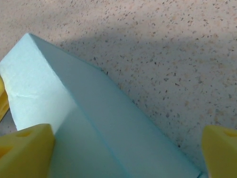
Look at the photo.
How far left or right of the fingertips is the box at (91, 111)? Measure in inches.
left: 0.8 inches
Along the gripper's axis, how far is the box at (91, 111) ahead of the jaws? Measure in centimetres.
1.1 centimetres
